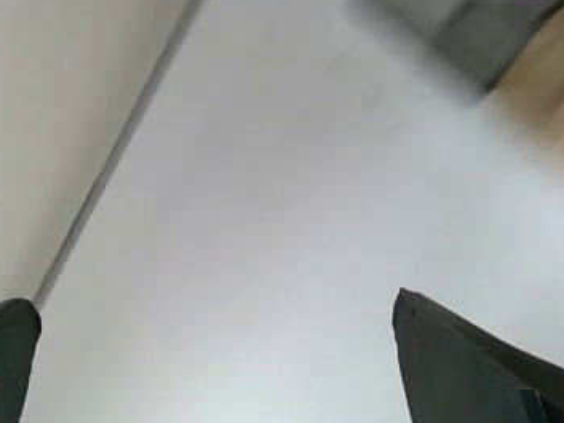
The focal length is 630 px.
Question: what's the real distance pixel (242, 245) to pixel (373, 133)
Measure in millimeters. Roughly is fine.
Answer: 119 mm.

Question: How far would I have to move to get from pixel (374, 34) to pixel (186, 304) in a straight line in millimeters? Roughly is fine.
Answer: 226 mm.

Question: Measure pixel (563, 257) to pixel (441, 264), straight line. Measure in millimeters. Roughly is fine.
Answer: 58 mm.

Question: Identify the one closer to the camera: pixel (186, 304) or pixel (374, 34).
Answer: Pixel (374, 34).

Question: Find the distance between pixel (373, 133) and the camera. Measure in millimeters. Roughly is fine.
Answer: 348 mm.

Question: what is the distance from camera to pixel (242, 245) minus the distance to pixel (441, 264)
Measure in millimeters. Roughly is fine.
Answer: 93 mm.

